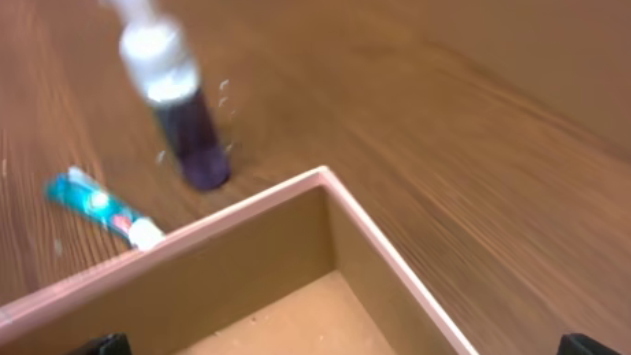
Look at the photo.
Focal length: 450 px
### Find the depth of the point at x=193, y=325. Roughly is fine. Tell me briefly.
Depth: 27 centimetres.

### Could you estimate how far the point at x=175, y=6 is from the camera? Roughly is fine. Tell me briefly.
Maybe 64 centimetres.

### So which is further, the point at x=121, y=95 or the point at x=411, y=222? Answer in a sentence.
The point at x=121, y=95 is deeper.

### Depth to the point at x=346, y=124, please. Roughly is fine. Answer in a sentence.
I'd estimate 43 centimetres.

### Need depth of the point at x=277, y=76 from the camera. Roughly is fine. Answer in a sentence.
Its depth is about 50 centimetres.

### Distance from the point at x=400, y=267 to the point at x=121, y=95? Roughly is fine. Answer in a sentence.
I get 41 centimetres.

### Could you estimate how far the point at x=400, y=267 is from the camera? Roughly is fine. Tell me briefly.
Roughly 20 centimetres.

